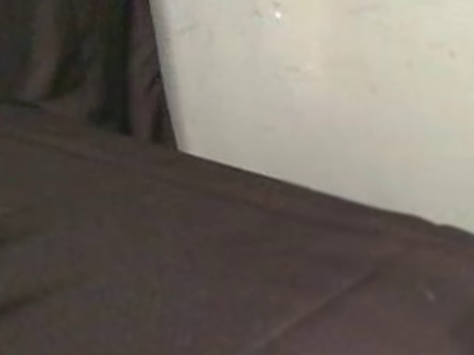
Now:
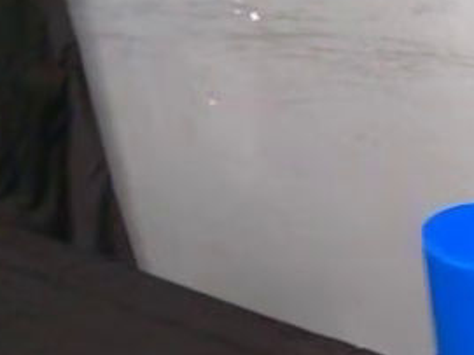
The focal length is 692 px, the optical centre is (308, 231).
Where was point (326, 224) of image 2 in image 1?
[391, 141]
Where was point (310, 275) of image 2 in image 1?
[371, 197]
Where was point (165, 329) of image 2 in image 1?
[230, 203]
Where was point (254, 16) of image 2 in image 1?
out of view
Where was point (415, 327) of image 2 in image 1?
out of view
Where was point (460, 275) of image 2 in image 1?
out of view
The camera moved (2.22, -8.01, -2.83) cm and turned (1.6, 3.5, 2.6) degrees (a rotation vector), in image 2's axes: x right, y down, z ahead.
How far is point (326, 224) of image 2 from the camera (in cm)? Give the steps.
Match in image 1: (391, 141)
Lens distortion: small
Corrected for the turn = (391, 141) rotated by (-1.6, -3.5, -2.6) degrees = (345, 158)
Disparity in y = 158 − 224 = -66 px
Pixels from centre = 158 − 231 = -73 px
Depth = (focal length × move down − pixels from centre × move ahead) / disparity = (692 × (-8.01) − (-73) × (-2.83)) / (-66) = (-5542.92 − 206.59) / (-66) = -5749.51 / (-66) = 87.1 cm
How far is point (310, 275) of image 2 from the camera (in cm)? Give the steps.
Match in image 1: (371, 197)
Lens distortion: small
Corrected for the turn = (371, 197) rotated by (-1.6, -3.5, -2.6) degrees = (327, 215)
Disparity in y = 215 − 275 = -60 px
Pixels from centre = 215 − 231 = -16 px
Depth = (focal length × move down − pixels from centre × move ahead) / disparity = (692 × (-8.01) − (-16) × (-2.83)) / (-60) = (-5542.92 − 45.28) / (-60) = -5588.2 / (-60) = 93.1 cm
